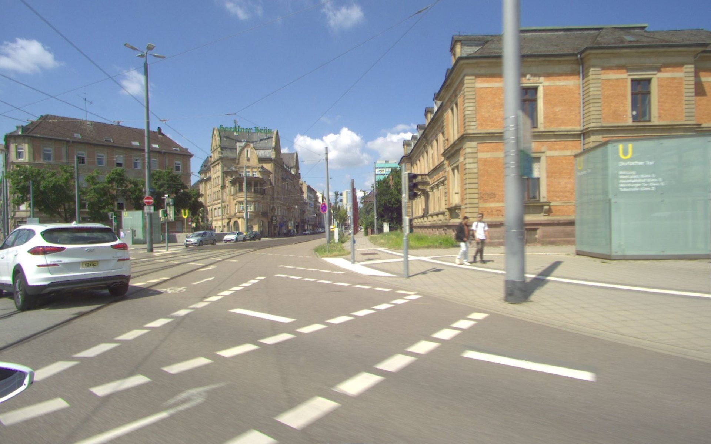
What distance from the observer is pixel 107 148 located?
6011cm

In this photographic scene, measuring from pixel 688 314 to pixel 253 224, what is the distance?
248 ft

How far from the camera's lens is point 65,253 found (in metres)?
6.74

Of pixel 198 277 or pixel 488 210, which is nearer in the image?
pixel 198 277

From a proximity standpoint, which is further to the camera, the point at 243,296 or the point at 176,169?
the point at 176,169

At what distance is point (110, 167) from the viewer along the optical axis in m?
60.4

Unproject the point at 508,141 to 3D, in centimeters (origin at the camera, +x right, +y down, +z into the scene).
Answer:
(317, -176, 757)

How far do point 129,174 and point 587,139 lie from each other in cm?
6065

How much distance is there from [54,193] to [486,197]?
54.2 meters

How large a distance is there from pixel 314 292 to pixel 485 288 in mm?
4247

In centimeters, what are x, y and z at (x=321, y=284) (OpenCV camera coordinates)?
(-98, 151, 1019)

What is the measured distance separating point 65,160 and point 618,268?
70.3 meters

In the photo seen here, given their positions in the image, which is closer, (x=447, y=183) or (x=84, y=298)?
(x=84, y=298)

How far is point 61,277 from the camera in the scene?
21.9 ft

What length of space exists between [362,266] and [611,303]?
29.6ft

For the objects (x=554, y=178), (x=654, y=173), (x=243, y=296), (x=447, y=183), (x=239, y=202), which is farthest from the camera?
(x=239, y=202)

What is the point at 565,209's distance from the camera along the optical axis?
21.7 metres

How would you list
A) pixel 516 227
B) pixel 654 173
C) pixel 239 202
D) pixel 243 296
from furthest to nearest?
pixel 239 202 → pixel 654 173 → pixel 243 296 → pixel 516 227

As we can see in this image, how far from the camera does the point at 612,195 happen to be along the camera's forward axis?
13.0 meters

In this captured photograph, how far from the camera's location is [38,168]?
154ft

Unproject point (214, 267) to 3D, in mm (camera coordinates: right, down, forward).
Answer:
(-5514, 1449, 14204)

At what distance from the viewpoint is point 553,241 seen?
21.6 metres

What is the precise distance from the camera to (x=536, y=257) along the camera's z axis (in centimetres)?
1494
